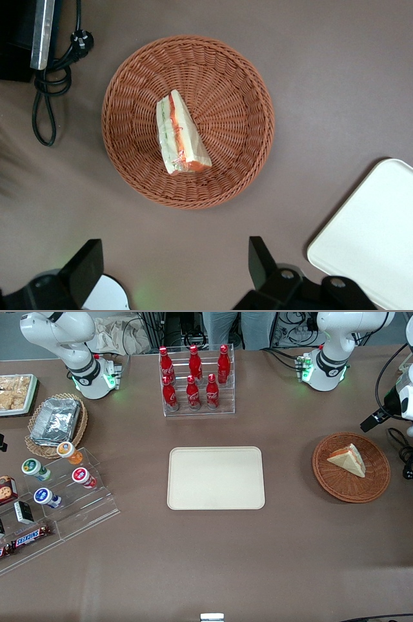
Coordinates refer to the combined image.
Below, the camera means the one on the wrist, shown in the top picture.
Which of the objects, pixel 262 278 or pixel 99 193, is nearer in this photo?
pixel 262 278

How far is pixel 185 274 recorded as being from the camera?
548 millimetres

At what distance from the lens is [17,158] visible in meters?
0.513

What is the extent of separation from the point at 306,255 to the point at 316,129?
0.867 ft

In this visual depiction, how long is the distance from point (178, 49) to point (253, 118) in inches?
6.72

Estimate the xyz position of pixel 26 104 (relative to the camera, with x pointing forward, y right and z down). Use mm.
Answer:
(487, -356, -105)

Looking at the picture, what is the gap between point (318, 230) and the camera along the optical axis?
0.508 metres

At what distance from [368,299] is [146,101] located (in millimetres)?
435

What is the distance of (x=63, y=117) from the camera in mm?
488

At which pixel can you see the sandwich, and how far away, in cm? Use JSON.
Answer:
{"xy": [178, 134], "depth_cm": 38.3}

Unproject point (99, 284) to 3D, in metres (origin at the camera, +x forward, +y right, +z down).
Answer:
(0.544, -0.238, 0.277)

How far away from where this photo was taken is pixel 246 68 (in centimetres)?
39.4

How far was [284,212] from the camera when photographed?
19.86 inches

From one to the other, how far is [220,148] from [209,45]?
17.6 centimetres

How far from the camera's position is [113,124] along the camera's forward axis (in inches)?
17.23

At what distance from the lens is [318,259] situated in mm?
518

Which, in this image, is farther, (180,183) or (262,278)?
(180,183)

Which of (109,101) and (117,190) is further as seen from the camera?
(117,190)
